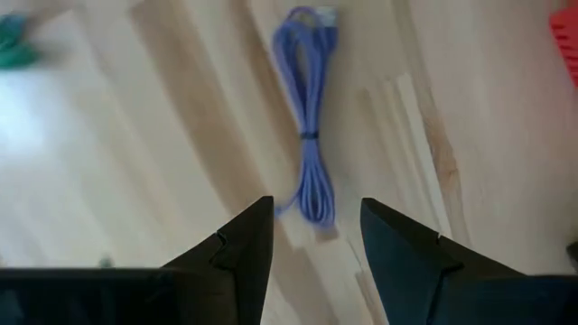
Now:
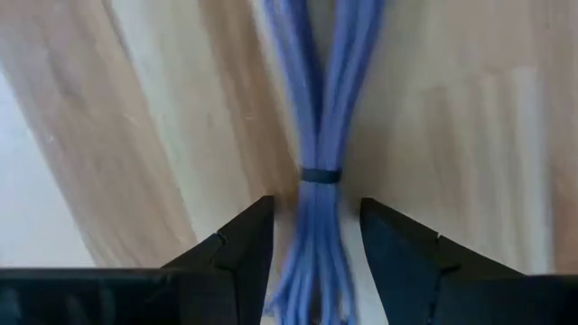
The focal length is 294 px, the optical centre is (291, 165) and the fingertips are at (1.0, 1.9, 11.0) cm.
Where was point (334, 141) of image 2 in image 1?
[312, 114]
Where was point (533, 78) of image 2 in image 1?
[409, 81]
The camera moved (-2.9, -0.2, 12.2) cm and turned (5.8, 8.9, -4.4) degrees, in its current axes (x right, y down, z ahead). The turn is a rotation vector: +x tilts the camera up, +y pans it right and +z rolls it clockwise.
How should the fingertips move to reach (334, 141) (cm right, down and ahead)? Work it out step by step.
In image 1: (312, 114)
Lens distortion: small
Corrected for the turn = (312, 114) rotated by (-5.8, -8.9, 4.4) degrees = (269, 144)
Shift in x = 269 - 334 = -65 px
Pixels from centre = 269 - 291 = -22 px
Depth = (focal length * move right - pixels from centre * move ahead) / shift = (294 * (-2.9) - (-22) * 12.2) / (-65) = (-852.6 - (-268.4)) / (-65) = -584.2 / (-65) = 9.0 cm
Right of the camera = (x - centre x) * depth / focal length = (334 - 291) * 9.0 / 294 = 1.3 cm
Down from the camera = (y - centre y) * depth / focal length = (141 - 165) * 9.0 / 294 = -0.7 cm
Offset = (right, down, depth) - fingertips = (1.3, -0.7, 9.0) - (1.0, 1.9, 11.0) = (0.3, -2.6, -2.0) cm
Between the fingers? no
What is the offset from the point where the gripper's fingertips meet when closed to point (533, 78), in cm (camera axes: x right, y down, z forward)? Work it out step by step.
In image 1: (409, 81)
Lens distortion: small
Corrected for the turn = (409, 81) rotated by (-5.8, -8.9, 4.4) degrees = (361, 123)
Shift in x = 361 - 533 = -172 px
Pixels from centre = 361 - 291 = 70 px
Depth = (focal length * move right - pixels from centre * move ahead) / shift = (294 * (-2.9) - 70 * 12.2) / (-172) = (-852.6 - 854) / (-172) = -1706.6 / (-172) = 9.9 cm
Right of the camera = (x - centre x) * depth / focal length = (533 - 291) * 9.9 / 294 = 8.1 cm
Down from the camera = (y - centre y) * depth / focal length = (78 - 165) * 9.9 / 294 = -2.9 cm
Offset = (right, down, depth) - fingertips = (8.1, -2.9, 9.9) - (1.0, 1.9, 11.0) = (7.1, -4.8, -1.1) cm
Between the fingers? no
